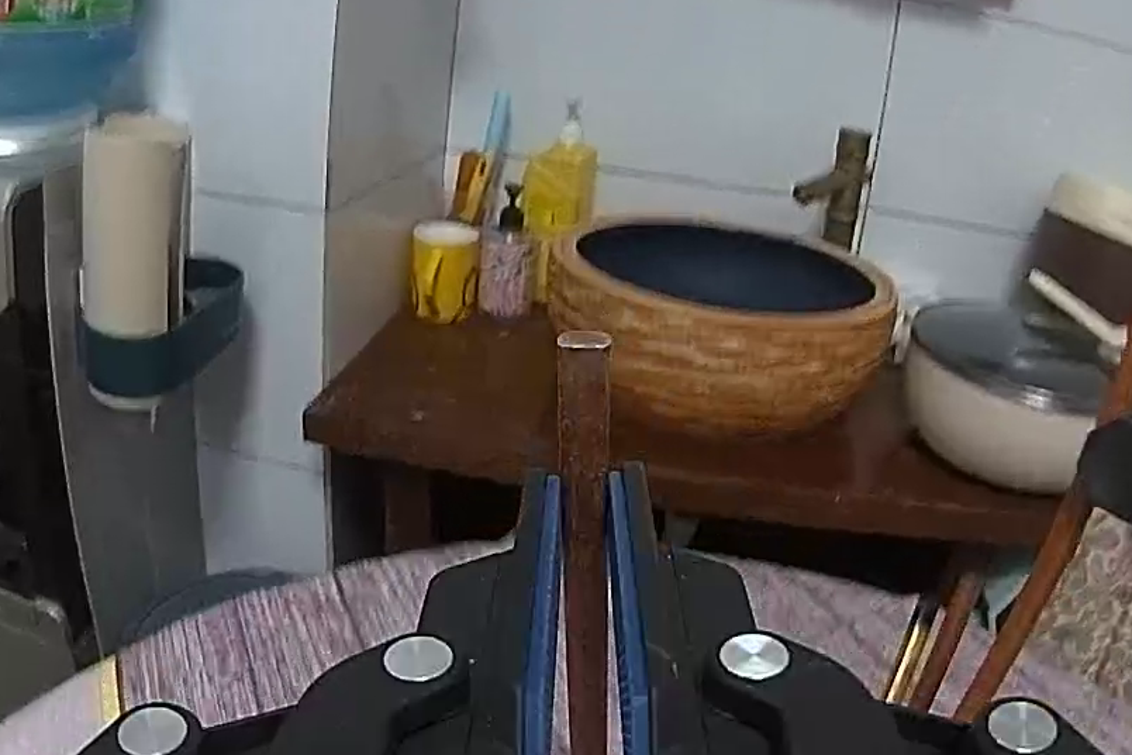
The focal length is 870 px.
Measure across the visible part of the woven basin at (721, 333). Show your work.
Real size ≈ 35.7 cm
Opposite edges: (540, 305), (887, 355)
Apparent size = √((887 − 540)² + (355 − 305)²) = 351 px
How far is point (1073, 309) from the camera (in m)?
0.792
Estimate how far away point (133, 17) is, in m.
0.725
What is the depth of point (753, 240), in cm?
107.3
